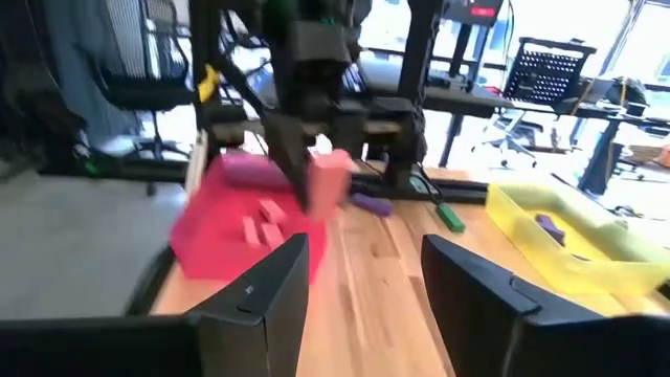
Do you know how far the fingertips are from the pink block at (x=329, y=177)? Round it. Approximately 15 cm
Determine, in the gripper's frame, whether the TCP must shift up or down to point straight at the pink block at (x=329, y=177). Down
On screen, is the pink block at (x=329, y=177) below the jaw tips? No
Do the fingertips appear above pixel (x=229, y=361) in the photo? Yes
